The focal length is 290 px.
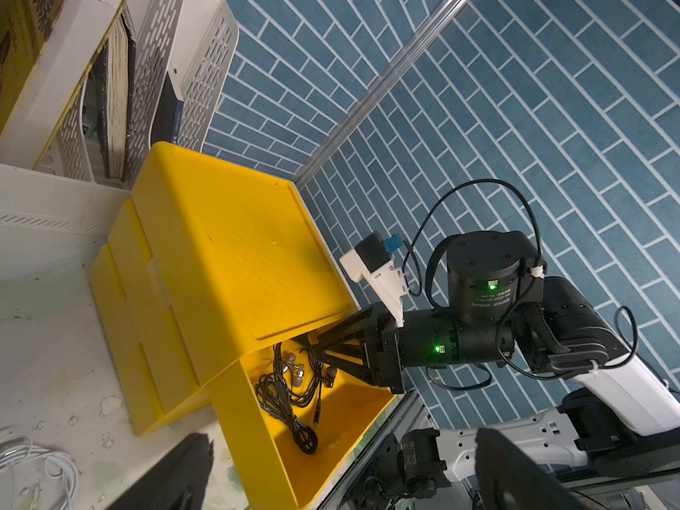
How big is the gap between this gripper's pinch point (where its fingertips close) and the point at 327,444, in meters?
0.228

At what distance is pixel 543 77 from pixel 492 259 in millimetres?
640

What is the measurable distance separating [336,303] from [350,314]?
2.3 centimetres

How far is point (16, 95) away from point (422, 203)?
742 mm

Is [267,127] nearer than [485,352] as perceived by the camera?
No

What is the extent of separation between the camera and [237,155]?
79.4 centimetres

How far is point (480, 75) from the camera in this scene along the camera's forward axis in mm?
709

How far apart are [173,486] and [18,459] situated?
12.69 inches

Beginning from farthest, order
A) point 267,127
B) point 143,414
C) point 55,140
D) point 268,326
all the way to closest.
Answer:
point 267,127 → point 55,140 → point 143,414 → point 268,326

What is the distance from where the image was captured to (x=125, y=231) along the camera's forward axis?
299mm

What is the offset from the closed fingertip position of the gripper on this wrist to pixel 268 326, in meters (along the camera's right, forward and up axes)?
(-0.061, 0.145, -0.001)

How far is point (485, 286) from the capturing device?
22.1 cm

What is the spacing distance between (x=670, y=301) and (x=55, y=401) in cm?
96.1

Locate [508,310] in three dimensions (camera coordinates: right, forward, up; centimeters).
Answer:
(14.1, 23.5, -4.4)

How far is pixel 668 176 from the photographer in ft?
1.777

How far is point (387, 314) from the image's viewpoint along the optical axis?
0.964 feet

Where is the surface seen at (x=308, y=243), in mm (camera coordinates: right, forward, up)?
(-39, 349, 12)

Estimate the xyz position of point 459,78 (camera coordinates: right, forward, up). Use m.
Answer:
(0.296, 0.734, 0.407)

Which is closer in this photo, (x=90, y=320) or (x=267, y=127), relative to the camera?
(x=90, y=320)

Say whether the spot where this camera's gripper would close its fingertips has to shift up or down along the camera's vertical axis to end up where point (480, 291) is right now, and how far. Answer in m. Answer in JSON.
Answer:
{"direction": "up", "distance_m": 0.028}

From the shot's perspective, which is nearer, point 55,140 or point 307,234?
point 307,234

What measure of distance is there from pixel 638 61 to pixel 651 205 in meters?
0.256

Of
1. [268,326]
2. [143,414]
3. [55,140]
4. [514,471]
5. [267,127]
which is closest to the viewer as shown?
[514,471]

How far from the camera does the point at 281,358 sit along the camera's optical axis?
300 mm

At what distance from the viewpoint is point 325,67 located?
0.712m

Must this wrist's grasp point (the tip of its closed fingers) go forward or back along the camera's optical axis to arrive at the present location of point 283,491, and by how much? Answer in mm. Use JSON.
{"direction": "forward", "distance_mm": 103}

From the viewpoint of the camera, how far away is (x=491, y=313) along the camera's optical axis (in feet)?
0.778
